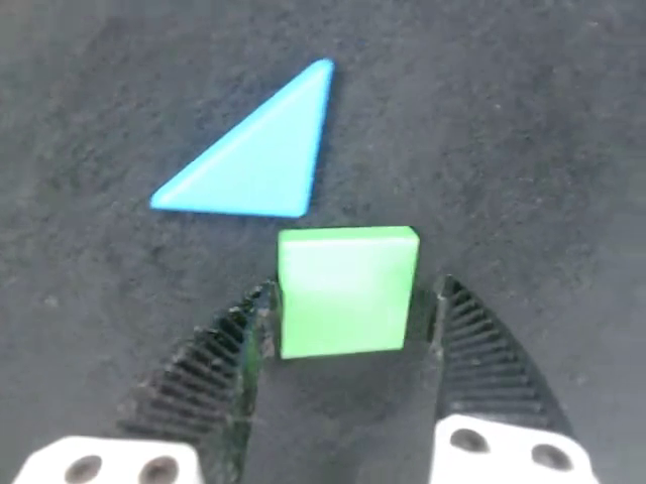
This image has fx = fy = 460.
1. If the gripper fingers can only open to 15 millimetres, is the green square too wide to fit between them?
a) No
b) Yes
b) Yes
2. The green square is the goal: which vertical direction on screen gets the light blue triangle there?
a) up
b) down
b) down
